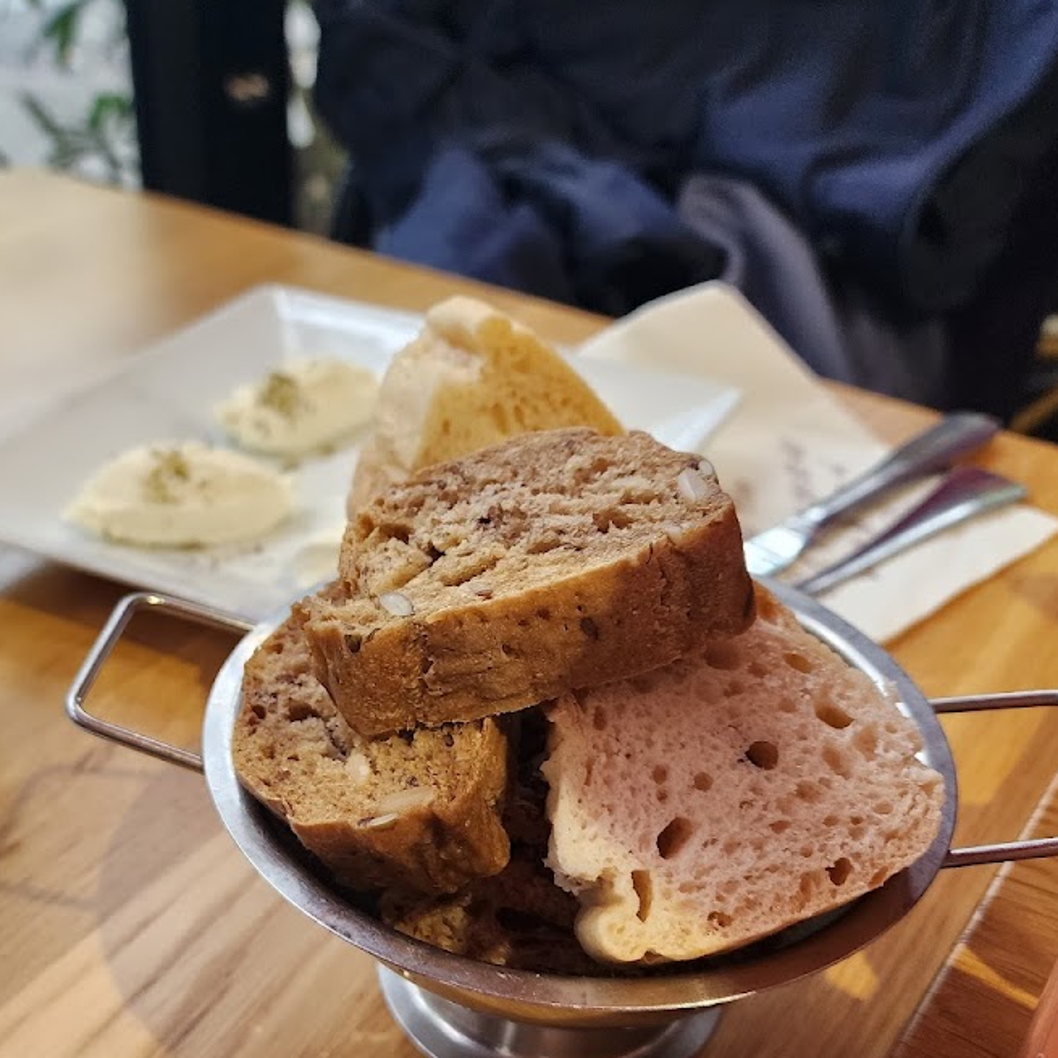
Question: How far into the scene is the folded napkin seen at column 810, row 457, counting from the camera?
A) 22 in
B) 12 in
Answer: A

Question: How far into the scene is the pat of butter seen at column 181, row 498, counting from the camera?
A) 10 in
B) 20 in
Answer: B

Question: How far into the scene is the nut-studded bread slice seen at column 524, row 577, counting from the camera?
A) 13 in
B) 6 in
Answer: A

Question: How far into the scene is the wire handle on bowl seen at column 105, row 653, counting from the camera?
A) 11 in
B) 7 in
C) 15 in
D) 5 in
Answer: C

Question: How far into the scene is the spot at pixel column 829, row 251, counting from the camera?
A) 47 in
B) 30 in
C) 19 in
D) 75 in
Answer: B

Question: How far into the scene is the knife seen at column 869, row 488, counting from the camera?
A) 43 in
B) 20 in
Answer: B

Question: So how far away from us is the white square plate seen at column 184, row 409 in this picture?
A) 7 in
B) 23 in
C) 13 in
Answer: B

